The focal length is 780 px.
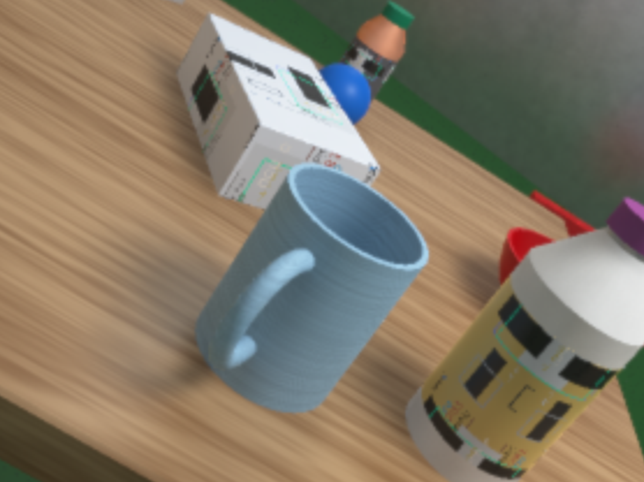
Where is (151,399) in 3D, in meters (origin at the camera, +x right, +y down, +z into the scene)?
(-0.067, 0.062, 0.321)

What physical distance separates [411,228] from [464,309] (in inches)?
7.63

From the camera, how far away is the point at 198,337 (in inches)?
14.30

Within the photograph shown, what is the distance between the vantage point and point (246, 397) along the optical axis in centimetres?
35.0

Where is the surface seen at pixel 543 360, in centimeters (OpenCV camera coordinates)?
(9.8, 5.3, 34.7)

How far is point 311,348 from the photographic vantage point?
1.107ft

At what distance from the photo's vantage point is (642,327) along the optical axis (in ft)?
1.140

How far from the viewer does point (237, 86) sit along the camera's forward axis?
1.644 ft

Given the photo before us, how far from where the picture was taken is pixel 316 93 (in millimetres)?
562

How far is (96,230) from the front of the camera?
390mm

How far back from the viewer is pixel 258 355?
34.1 cm

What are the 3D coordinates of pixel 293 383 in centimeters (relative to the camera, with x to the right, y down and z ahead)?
(-1.2, 6.1, 34.7)

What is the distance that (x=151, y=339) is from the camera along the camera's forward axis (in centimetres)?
34.9
